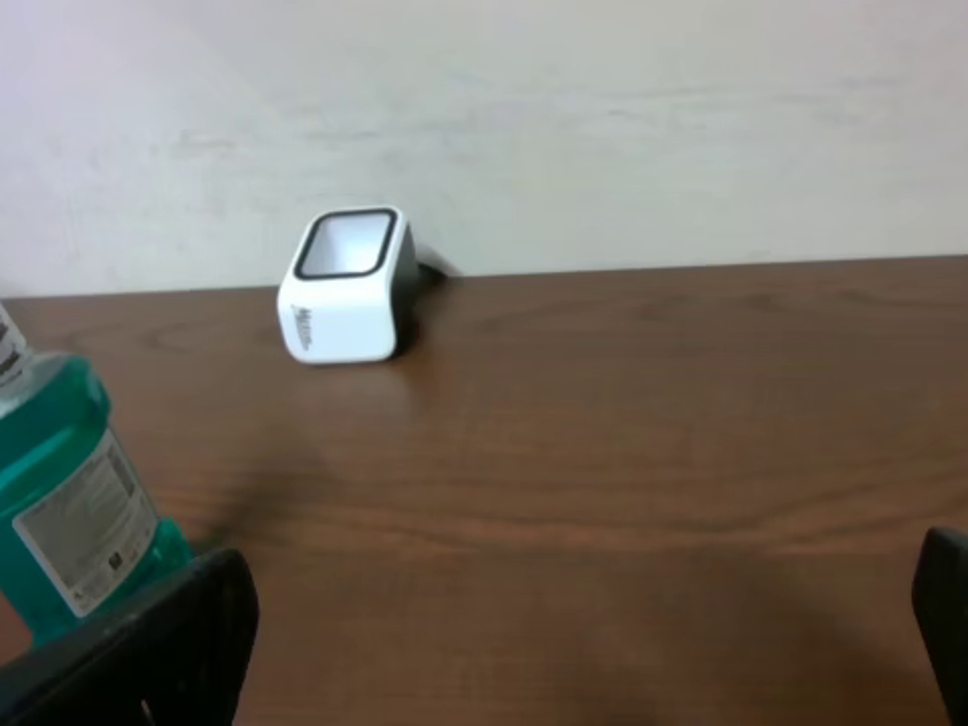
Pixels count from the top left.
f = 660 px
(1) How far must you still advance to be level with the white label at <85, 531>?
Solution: 13.5 cm
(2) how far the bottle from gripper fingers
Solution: 24.8 cm
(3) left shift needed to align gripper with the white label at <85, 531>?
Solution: yes
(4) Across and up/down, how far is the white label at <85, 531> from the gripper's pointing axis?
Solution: left by 19.6 cm, down by 10.0 cm
